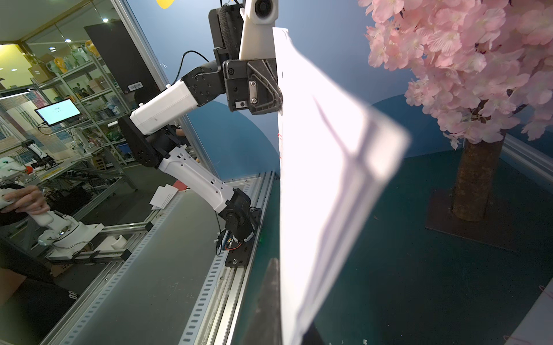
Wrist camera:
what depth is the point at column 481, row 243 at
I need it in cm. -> 41.9 centimetres
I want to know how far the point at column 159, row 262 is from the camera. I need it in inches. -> 26.2 inches
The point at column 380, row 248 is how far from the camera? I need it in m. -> 0.477 metres
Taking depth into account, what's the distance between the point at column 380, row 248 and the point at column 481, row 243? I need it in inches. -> 7.8 inches
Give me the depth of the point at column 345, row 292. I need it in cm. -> 6.9 centimetres
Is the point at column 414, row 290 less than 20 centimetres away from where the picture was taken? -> no
